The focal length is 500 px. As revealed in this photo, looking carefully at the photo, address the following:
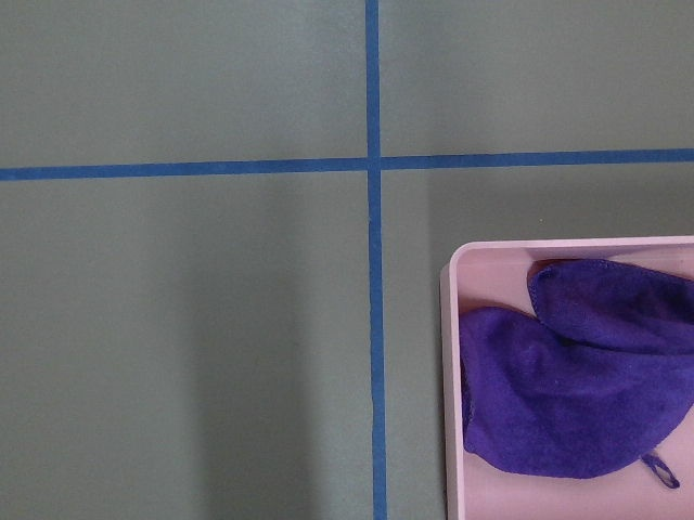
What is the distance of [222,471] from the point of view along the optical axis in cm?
38.9

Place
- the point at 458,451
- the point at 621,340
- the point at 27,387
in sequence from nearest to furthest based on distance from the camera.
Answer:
the point at 458,451
the point at 621,340
the point at 27,387

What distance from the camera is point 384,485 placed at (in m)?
0.384

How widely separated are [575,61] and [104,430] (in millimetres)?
466

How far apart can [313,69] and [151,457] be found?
0.330 metres

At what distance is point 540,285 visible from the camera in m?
0.370

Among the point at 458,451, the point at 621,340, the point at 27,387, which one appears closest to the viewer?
the point at 458,451

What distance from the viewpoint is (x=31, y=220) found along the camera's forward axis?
0.400 meters

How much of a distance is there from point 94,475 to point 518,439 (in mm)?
326

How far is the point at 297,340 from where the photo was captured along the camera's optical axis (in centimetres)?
38.9

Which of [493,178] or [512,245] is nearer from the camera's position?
[512,245]

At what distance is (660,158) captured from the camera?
382 millimetres

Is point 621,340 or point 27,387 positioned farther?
point 27,387

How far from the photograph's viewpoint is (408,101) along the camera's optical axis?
0.391m

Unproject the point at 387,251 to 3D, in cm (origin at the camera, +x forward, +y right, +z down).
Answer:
(38.8, 3.0, -0.5)

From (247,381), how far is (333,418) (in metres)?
0.072

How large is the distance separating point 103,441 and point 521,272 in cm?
35.0

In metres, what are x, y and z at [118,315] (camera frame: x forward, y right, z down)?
(0.395, -0.181, 0.045)

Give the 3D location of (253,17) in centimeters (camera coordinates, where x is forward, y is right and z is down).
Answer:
(39.7, -7.5, -19.1)

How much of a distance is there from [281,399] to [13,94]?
32.6cm

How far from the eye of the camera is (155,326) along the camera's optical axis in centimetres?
39.4

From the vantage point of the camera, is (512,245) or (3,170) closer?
(512,245)

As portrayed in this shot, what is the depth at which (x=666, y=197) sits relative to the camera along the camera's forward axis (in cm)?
38.1
